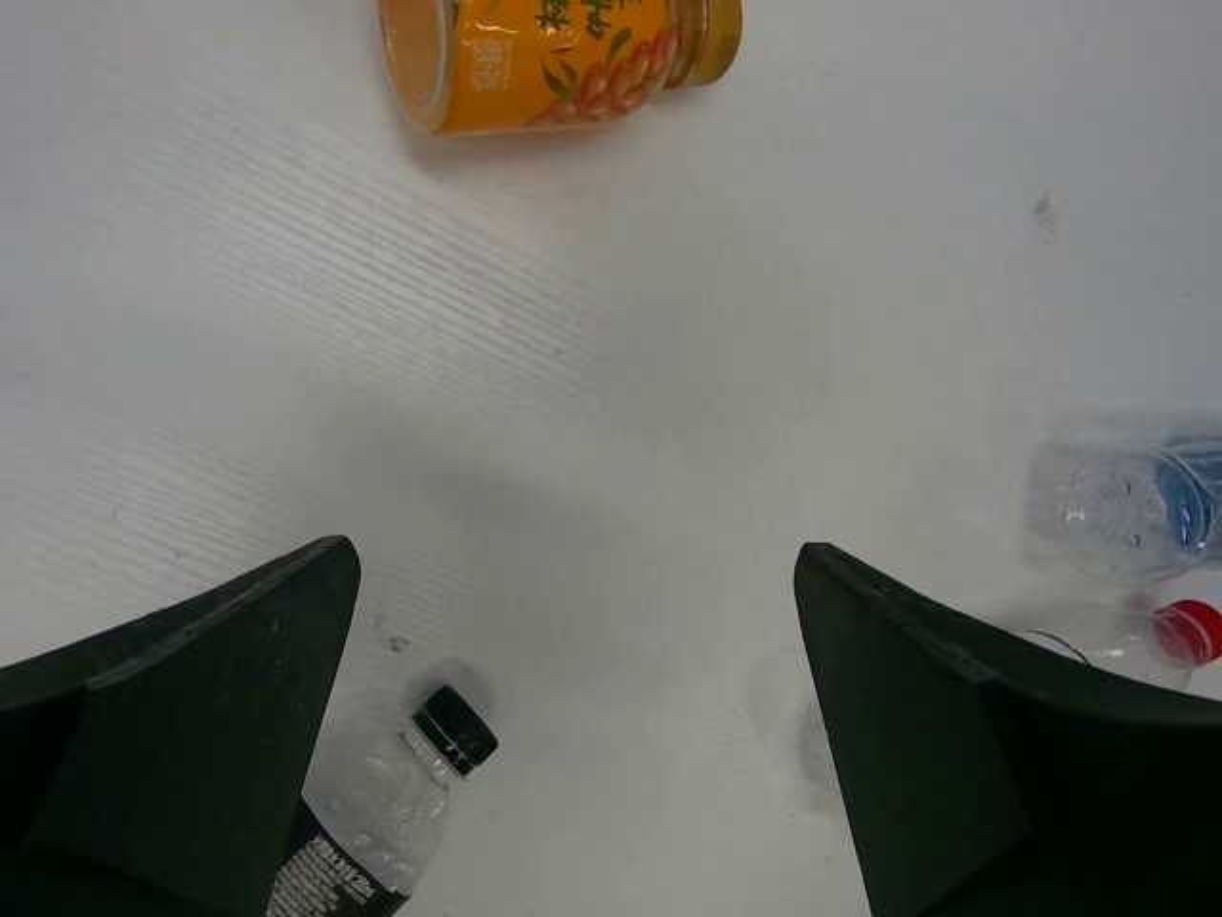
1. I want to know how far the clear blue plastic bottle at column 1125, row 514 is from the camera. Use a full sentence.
The estimated depth of the clear blue plastic bottle at column 1125, row 514 from the camera is 15.6 in.
